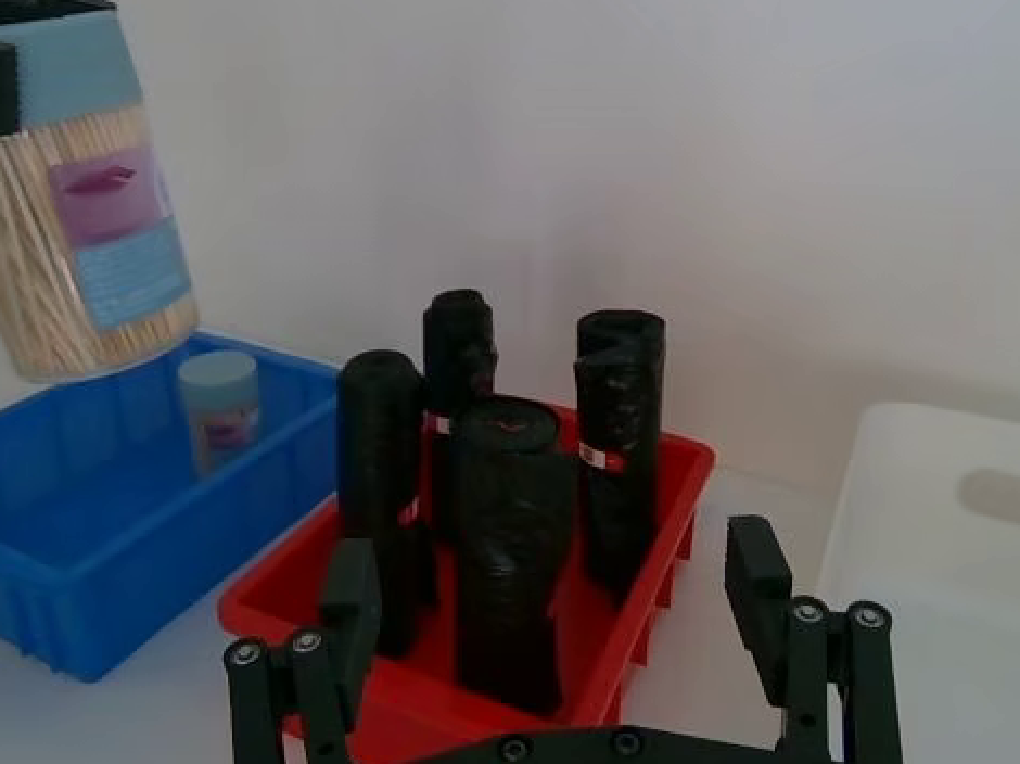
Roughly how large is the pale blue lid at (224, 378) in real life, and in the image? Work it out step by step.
Actual span ~ 4.7 cm
Opposite edges: (179, 385), (254, 375)
Apparent span = sqrt((254 - 179)**2 + (385 - 375)**2) = 76 px
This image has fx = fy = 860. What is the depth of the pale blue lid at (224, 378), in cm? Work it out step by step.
Distance from the camera = focal length * actual span / apparent span = 860 * 4.7 / 76 = 53.2 cm
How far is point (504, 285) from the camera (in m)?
0.657
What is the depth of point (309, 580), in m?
0.425
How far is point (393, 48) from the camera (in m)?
0.632
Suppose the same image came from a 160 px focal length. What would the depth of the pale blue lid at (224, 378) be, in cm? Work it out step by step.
Distance from the camera = focal length * actual span / apparent span = 160 * 4.7 / 76 = 9.9 cm
